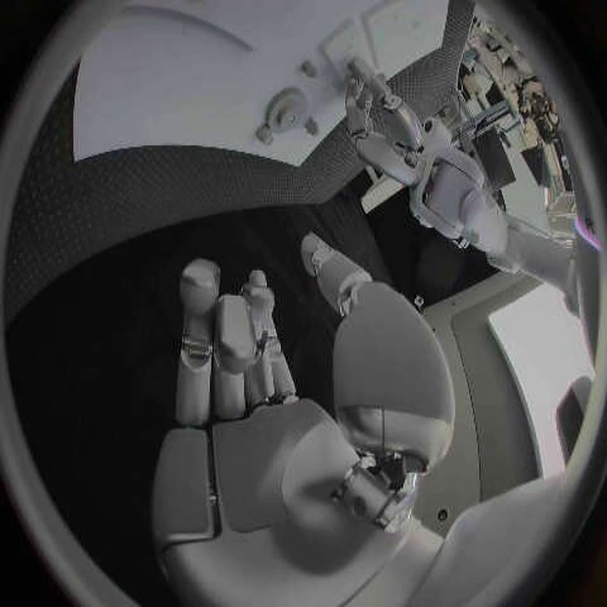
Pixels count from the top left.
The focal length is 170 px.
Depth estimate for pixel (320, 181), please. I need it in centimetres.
The camera is 49.7 cm from pixel (320, 181).
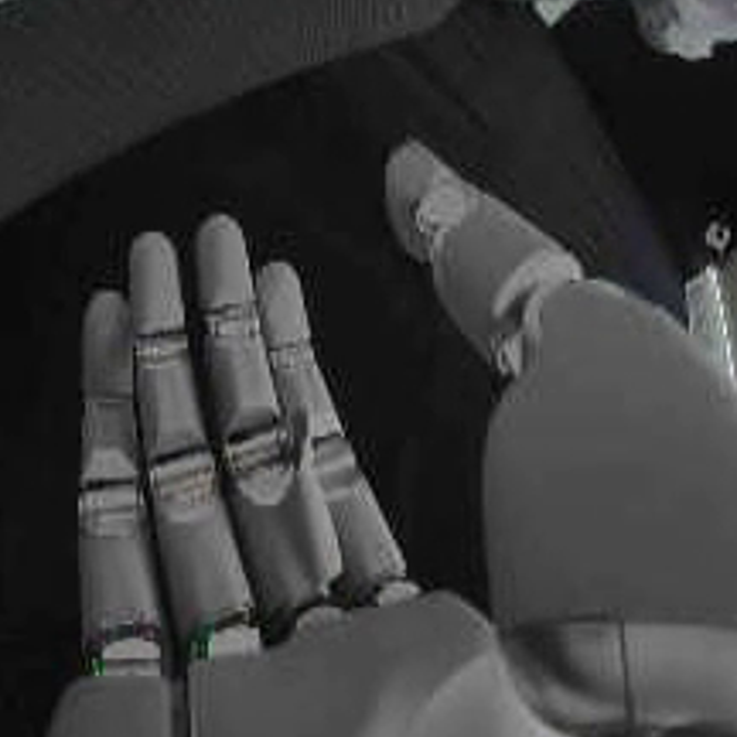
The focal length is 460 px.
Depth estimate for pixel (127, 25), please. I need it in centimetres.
The camera is 20.1 cm from pixel (127, 25).
